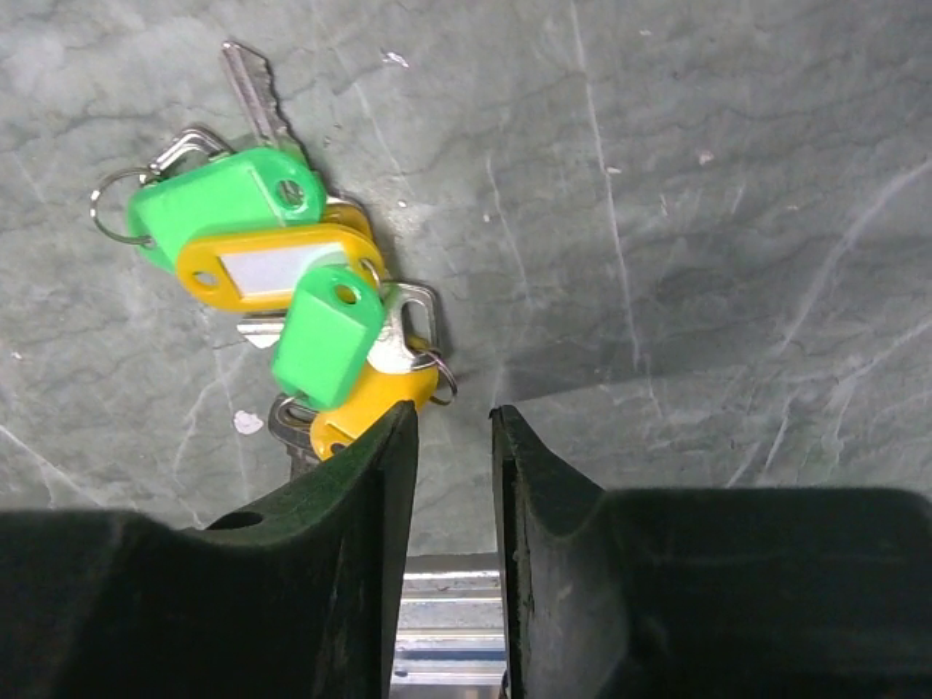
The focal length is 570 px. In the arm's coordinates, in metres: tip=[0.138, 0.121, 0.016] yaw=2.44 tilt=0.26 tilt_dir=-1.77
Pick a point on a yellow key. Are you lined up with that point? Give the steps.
Yellow key: pixel (376, 392)
Going straight down, the gripper lands at: (470, 385)
Offset right in the image ≈ -0.025 m
Offset up in the image ≈ 0.001 m
Image right, in the arm's axes = (cos(yaw), sin(yaw)) = (cos(2.44), sin(2.44)) = (-0.764, 0.645)
Image up, in the arm's axes = (-sin(yaw), cos(yaw)) = (-0.645, -0.764)
Move = offset right * image right + offset up * image up = -0.025 * (-0.764, 0.645) + 0.001 * (-0.645, -0.764) = (0.018, -0.017) m
Target = tip + move = (0.138, 0.121) + (0.018, -0.017) = (0.156, 0.104) m
Length of the move = sqrt(0.018^2 + (-0.017)^2) = 0.025 m
Lined up (within 0.02 m)? 0.025 >= 0.02, so no
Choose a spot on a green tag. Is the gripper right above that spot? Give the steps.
Green tag: pixel (257, 188)
Going straight down, the gripper lands at: (470, 385)
Offset right in the image ≈ -0.045 m
Offset up in the image ≈ 0.056 m
Image right, in the arm's axes = (cos(yaw), sin(yaw)) = (cos(2.44), sin(2.44)) = (-0.764, 0.645)
Image up, in the arm's axes = (-sin(yaw), cos(yaw)) = (-0.645, -0.764)
Move = offset right * image right + offset up * image up = -0.045 * (-0.764, 0.645) + 0.056 * (-0.645, -0.764) = (-0.002, -0.072) m
Target = tip + move = (0.138, 0.121) + (-0.002, -0.072) = (0.136, 0.049) m
Length of the move = sqrt((-0.002)^2 + (-0.072)^2) = 0.072 m
Lined up (within 0.02 m)? 0.072 >= 0.02, so no
